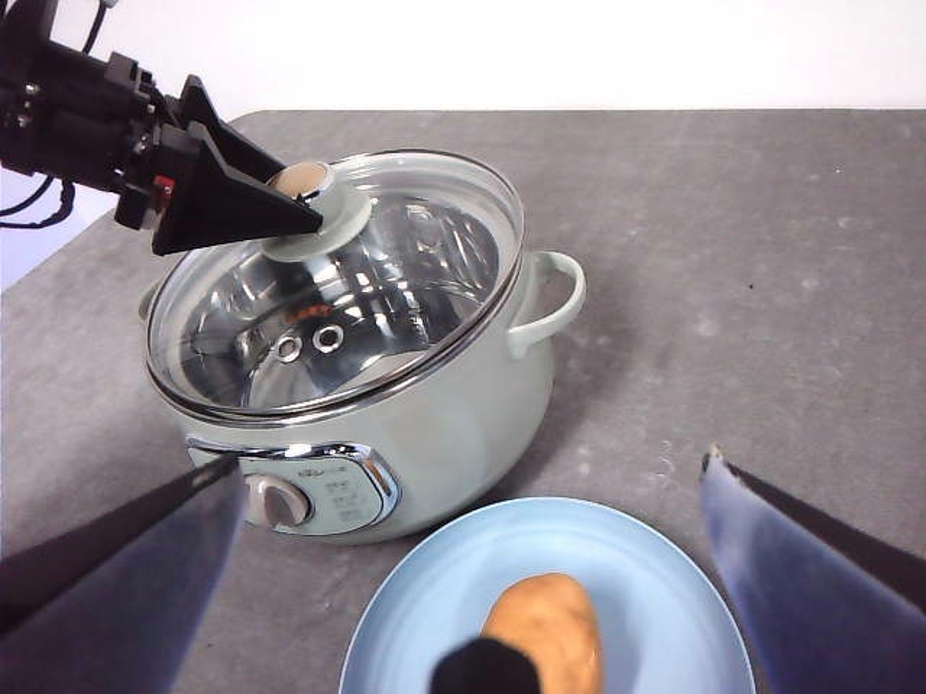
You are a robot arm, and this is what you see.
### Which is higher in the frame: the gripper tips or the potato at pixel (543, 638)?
The gripper tips.

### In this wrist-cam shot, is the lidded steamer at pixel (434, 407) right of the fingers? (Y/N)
N.

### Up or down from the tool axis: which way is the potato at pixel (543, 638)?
Down.

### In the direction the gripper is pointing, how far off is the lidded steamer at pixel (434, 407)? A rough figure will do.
Around 19 centimeters.

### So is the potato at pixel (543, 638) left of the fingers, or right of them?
Right.

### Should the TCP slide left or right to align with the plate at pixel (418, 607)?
Left.

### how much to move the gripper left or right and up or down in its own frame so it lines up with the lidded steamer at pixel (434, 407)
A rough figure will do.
Left 2 centimeters, then down 8 centimeters.

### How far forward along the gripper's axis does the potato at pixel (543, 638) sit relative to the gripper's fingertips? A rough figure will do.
Around 11 centimeters.

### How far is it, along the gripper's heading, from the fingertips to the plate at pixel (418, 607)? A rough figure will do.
Around 18 centimeters.

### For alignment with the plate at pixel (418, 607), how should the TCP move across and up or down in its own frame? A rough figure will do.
Left 3 centimeters, then down 20 centimeters.

